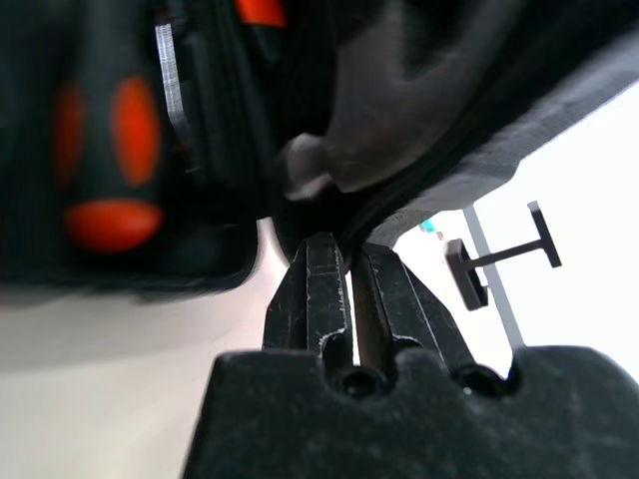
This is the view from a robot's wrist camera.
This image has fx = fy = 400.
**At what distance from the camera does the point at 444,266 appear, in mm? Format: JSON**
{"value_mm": 573}

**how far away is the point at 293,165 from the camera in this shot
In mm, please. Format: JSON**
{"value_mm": 128}

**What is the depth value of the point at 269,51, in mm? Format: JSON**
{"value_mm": 150}

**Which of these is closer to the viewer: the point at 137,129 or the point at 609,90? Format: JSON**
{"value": "point at 609,90"}

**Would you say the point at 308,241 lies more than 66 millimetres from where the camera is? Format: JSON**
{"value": true}

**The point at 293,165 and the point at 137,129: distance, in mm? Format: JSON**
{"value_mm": 48}

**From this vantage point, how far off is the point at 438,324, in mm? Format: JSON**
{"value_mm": 70}

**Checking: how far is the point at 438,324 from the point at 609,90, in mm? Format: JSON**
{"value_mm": 54}

